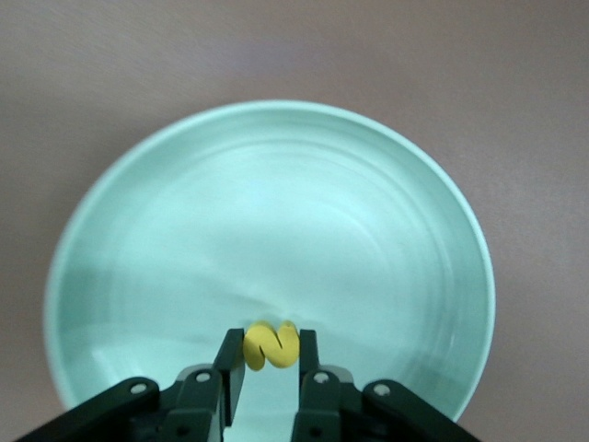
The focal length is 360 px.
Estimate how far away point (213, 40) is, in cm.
16.0
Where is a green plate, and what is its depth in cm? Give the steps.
Pixel: (120, 239)
Opposite edges: (56, 250), (490, 264)
Size in the image = sqrt((490 - 56)**2 + (264 - 250)**2) = 434 px
Physical size ~ 18.7 cm
Distance = focal length * physical size / size in the image = 360 * 18.7 / 434 = 15.5 cm
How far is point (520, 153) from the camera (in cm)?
18.4
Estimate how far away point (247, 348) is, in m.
0.151
